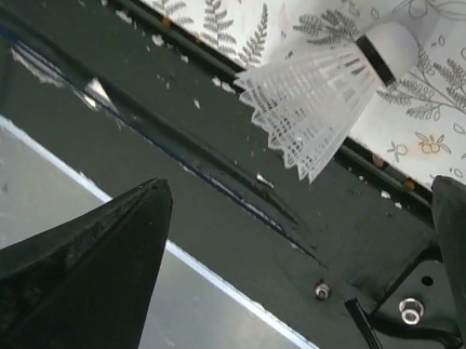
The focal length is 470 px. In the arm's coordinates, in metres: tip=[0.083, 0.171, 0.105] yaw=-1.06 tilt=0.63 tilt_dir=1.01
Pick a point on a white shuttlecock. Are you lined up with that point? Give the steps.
White shuttlecock: at (357, 69)
Going straight down, the gripper lands at: (363, 108)
Offset right in the picture ≈ -0.004 m
Offset up in the picture ≈ 0.019 m
Picture right, in the arm's axes = (cos(yaw), sin(yaw)) = (cos(-1.06), sin(-1.06)) = (0.489, -0.872)
Picture up, in the arm's axes = (-sin(yaw), cos(yaw)) = (0.872, 0.489)
Move = offset right × picture right + offset up × picture up = -0.004 × (0.489, -0.872) + 0.019 × (0.872, 0.489) = (0.015, 0.013) m
Goal = tip + move = (0.083, 0.171) + (0.015, 0.013) = (0.098, 0.184) m
Distance to move = √(0.015² + 0.013²) = 0.01985 m
Lined up (within 0.02 m)? 0.01985 < 0.02, so yes
